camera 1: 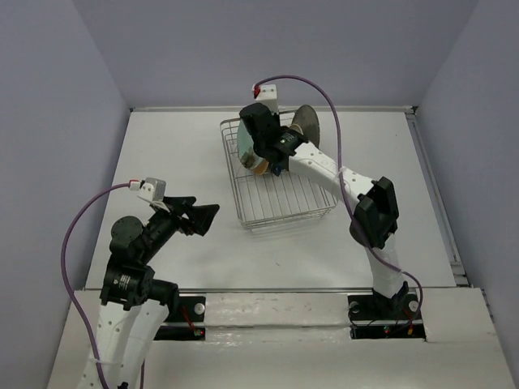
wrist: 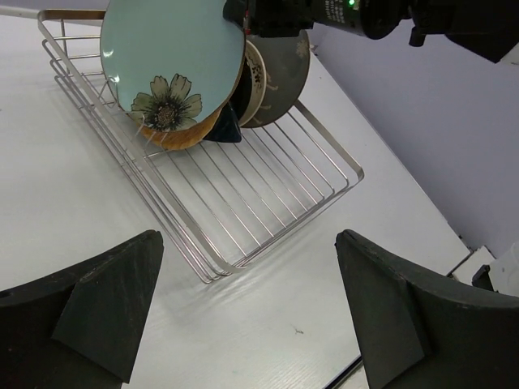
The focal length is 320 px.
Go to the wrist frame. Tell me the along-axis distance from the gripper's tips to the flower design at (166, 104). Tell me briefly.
Close to 0.259 metres.
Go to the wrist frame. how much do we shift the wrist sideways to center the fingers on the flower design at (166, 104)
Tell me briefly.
Close to 0.112 metres to the left.
